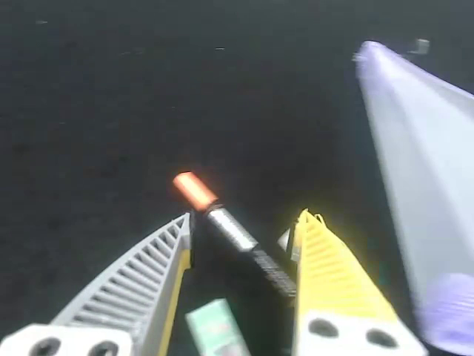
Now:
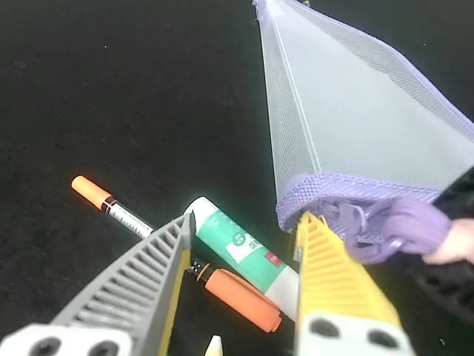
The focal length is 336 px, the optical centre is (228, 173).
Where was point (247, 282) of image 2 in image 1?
hidden
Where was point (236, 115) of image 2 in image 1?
[334, 135]
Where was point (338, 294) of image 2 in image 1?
on the gripper
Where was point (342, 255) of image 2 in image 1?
on the gripper
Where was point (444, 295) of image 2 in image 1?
on the gripper
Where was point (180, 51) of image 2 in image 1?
[281, 60]
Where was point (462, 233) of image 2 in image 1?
out of view
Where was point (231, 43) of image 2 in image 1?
[333, 60]
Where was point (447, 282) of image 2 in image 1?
on the gripper
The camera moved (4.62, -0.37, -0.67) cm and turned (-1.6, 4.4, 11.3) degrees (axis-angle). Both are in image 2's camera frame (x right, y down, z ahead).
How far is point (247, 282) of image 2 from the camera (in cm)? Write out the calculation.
In image 1: hidden, so can't triangulate
Depth ≈ 18.7 cm
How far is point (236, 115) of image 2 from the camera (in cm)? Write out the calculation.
In image 1: (334, 135)
Lens distortion: small
With the camera's turn undone = (334, 135) rotated by (1.6, -4.4, -11.3) degrees = (297, 109)
Disparity in x = 297 - 236 = 61 px
Pixels from centre = 297 - 228 = 69 px
Depth = (focal length * move right - pixels from centre * move ahead) / disparity = (336 * 4.62 - 69 * (-0.67)) / 61 = (1552.32 - (-46.23)) / 61 = 1598.55 / 61 = 26.2 cm
